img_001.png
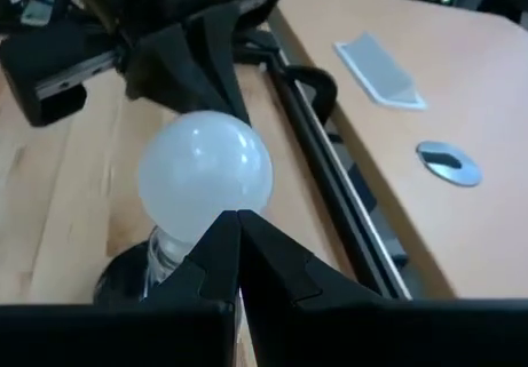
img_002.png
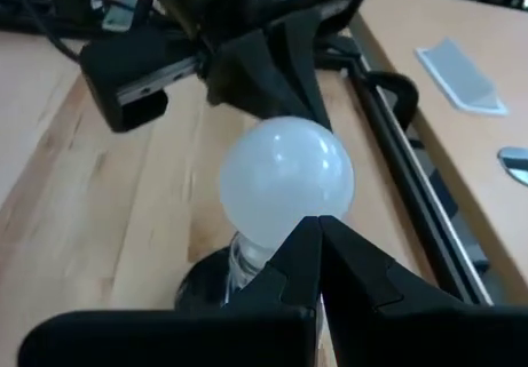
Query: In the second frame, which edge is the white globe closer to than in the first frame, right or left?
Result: Right.
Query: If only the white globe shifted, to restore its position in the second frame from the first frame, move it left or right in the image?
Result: Right.
